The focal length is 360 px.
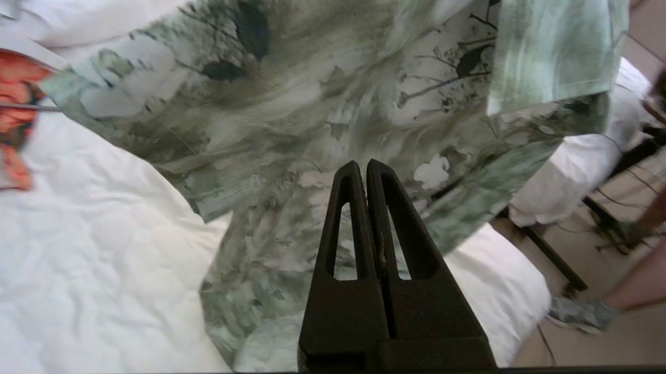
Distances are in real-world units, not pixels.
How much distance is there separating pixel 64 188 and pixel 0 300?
0.182 meters

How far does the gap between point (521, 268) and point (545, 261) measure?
96.1 cm

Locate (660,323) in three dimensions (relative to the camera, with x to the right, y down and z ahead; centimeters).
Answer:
(140.5, 58.8, 151.4)

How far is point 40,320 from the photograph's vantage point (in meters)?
0.469

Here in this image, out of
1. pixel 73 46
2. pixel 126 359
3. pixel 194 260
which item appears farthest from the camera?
pixel 73 46

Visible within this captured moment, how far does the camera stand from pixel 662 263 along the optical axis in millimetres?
1251

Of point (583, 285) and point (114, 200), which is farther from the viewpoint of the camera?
point (583, 285)

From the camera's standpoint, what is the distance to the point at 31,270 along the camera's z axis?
0.496 meters

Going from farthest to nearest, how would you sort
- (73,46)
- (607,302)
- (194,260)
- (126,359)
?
(607,302), (73,46), (194,260), (126,359)

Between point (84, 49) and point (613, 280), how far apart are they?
2.170 meters

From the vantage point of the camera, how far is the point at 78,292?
50.0 centimetres

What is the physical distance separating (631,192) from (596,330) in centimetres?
112.3

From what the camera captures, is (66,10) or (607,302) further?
(607,302)

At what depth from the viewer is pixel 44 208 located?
1.790ft

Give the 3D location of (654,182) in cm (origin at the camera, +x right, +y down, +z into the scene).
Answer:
(196.8, -2.7, 216.5)

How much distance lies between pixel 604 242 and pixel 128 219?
208.4cm

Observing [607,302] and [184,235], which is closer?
[184,235]

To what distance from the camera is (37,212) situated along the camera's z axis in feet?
1.768

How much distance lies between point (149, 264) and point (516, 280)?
2.337 ft

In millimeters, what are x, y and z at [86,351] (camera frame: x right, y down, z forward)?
(-328, 220, 467)

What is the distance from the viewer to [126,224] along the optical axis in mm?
574

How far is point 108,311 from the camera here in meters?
0.499

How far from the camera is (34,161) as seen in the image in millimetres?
579
